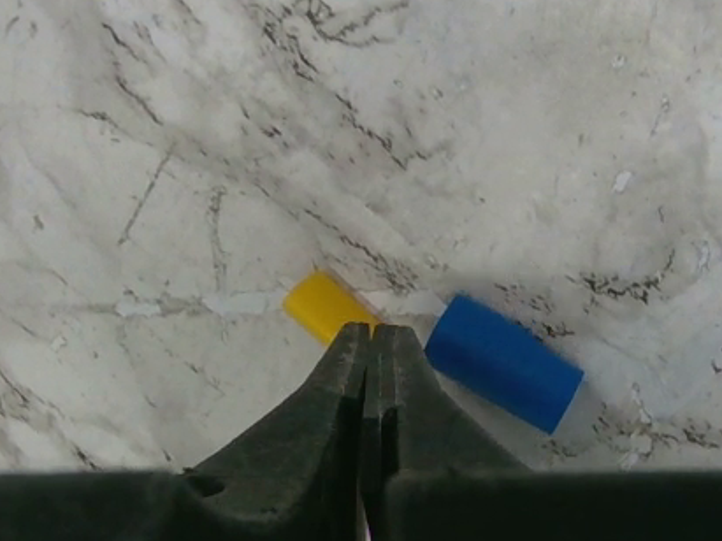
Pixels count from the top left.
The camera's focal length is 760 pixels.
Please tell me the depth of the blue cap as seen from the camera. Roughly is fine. 16 cm
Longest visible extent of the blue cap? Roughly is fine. 3 cm
